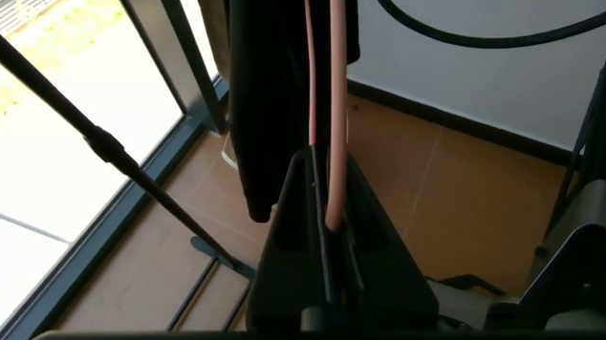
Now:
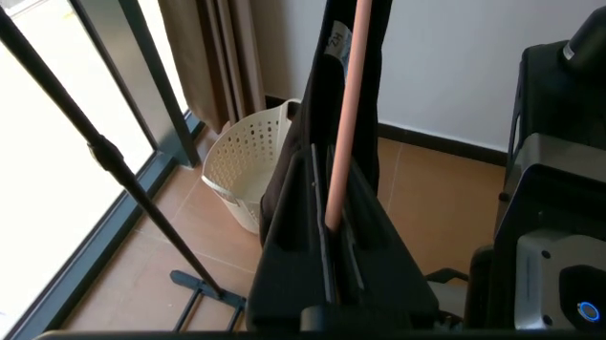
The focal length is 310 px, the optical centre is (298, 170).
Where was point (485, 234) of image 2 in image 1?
[520, 238]
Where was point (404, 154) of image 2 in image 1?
[444, 139]
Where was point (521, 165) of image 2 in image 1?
[573, 219]
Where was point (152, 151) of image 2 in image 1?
[181, 115]
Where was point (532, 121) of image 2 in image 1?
[601, 164]
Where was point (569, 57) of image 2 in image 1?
out of view
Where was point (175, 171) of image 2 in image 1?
[203, 136]
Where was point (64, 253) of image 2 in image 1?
[96, 208]
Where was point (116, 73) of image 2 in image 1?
[145, 34]
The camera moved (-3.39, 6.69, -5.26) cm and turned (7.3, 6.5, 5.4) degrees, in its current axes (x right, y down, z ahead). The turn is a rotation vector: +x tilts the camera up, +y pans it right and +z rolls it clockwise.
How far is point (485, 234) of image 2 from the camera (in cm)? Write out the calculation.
Match in image 1: (520, 238)
Lens distortion: small
With the camera's turn undone = (520, 238) rotated by (-7.3, -6.5, -5.4) degrees = (483, 255)
Disparity in y = 255 − 234 = 21 px
Pixels from centre = 255 − 170 = 85 px
Depth = (focal length × move down − pixels from centre × move ahead) / disparity = (310 × 6.69 − 85 × (-5.26)) / 21 = (2073.9 − (-447.1)) / 21 = 2521 / 21 = 120.0 cm
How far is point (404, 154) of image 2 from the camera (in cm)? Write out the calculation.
Match in image 1: (444, 139)
Lens distortion: small
With the camera's turn undone = (444, 139) rotated by (-7.3, -6.5, -5.4) degrees = (401, 168)
Disparity in y = 168 − 154 = 14 px
Pixels from centre = 168 − 170 = -2 px
Depth = (focal length × move down − pixels from centre × move ahead) / disparity = (310 × 6.69 − (-2) × (-5.26)) / 14 = (2073.9 − 10.52) / 14 = 2063.38 / 14 = 147.4 cm
